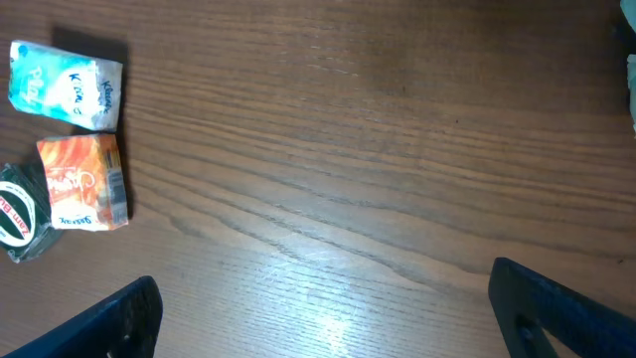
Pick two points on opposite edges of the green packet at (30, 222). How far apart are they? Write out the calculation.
Actual size: about 8.1 cm
Edges: (30, 165), (30, 259)
Size in pixels = 259 - 165 = 94 px
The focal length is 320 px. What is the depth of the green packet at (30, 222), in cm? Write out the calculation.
Depth = focal length * actual size / size in pixels = 320 * 8.1 / 94 = 27.6 cm
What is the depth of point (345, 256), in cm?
23.4
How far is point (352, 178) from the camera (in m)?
0.224
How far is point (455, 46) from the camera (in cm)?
19.9
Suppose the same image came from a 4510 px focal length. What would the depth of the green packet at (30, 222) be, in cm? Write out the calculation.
Depth = focal length * actual size / size in pixels = 4510 * 8.1 / 94 = 388.6 cm
